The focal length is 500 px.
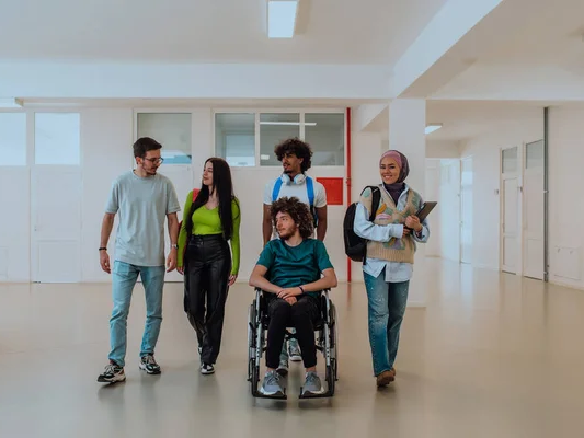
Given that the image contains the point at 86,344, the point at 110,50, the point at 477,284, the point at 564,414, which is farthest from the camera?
the point at 477,284

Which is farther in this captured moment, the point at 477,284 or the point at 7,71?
the point at 477,284

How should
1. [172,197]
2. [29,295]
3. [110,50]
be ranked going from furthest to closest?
[29,295] → [110,50] → [172,197]

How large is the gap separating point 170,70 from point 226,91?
650 mm

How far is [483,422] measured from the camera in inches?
101

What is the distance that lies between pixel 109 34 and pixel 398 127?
10.3 ft

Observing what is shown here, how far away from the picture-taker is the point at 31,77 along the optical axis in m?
5.29

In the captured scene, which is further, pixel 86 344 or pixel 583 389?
pixel 86 344

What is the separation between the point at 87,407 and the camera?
2671 mm

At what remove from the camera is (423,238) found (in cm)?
303

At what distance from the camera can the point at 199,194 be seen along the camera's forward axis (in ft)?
10.7

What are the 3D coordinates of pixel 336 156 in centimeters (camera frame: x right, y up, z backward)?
(75, 106, -838)

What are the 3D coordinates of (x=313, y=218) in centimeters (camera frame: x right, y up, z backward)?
(14, 0, -331)

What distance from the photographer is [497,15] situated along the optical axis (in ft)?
10.9

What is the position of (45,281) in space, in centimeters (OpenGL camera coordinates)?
(-409, -105, -816)

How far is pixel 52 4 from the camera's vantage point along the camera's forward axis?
383cm

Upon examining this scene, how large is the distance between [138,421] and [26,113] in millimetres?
7251

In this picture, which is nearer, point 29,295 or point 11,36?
point 11,36

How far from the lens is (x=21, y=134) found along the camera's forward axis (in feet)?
26.8

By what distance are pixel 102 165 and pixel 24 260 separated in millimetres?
2044

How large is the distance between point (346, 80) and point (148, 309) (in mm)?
3526

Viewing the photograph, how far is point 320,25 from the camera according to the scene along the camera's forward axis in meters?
4.38

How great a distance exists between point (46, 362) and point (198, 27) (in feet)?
9.88
